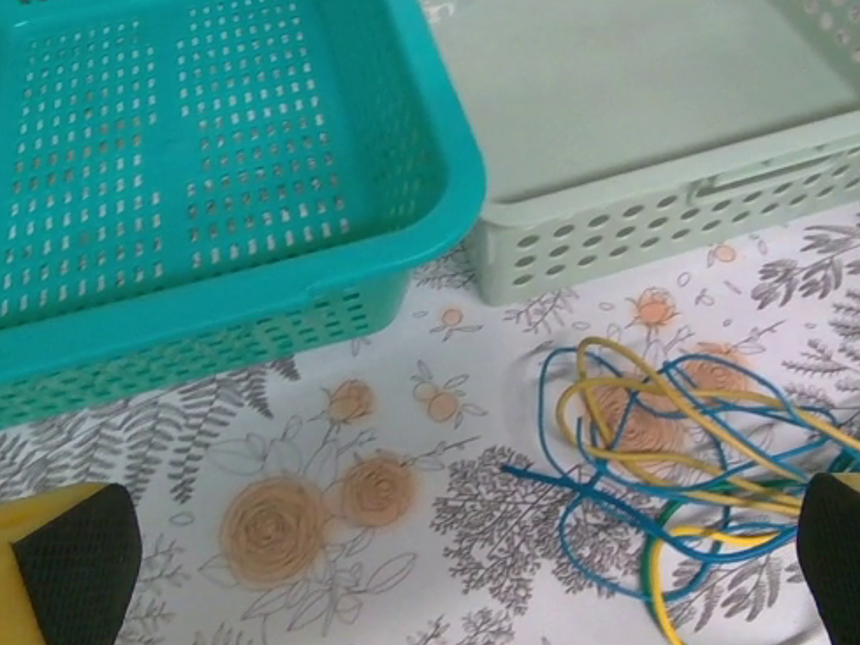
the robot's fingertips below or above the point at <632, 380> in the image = below
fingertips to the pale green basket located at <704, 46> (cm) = right by 14.4, then up by 1.0, then forward by 34.7
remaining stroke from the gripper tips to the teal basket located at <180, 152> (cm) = 28.5
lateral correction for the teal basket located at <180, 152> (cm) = left by 15.0
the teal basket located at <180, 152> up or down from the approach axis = down
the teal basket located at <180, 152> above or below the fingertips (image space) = above
